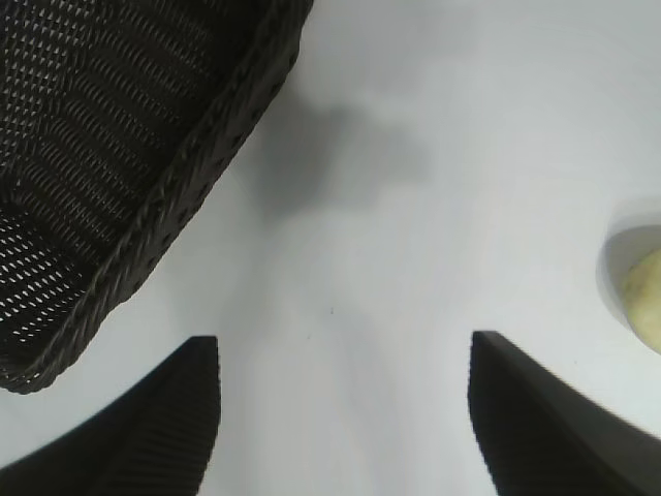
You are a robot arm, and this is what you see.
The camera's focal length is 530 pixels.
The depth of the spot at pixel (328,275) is 324 mm.
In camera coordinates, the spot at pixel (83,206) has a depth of 361 mm.
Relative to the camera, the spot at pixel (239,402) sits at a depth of 337 mm.
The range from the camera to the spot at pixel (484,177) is 303 mm.
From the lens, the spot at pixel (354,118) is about 320 mm away.
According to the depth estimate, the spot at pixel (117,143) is 348 mm from the camera.
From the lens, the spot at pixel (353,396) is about 320 mm away.
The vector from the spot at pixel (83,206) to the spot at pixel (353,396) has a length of 220 mm.
